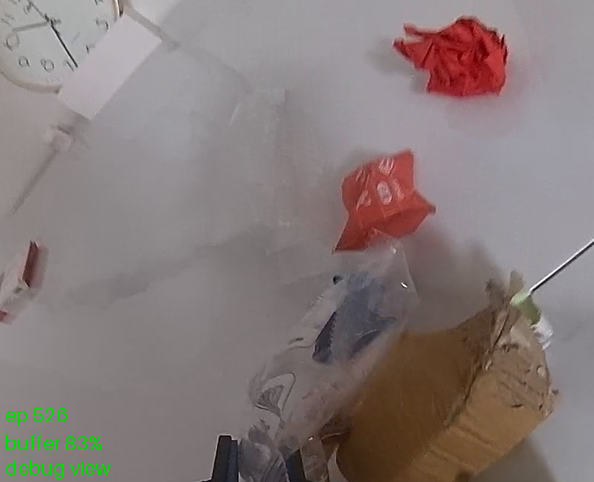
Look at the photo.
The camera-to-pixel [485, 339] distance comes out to 14 cm.
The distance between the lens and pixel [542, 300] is 19 cm.
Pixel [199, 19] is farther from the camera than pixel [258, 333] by 36 cm.
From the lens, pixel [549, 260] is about 19 cm away.
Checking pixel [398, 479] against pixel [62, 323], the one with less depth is pixel [398, 479].
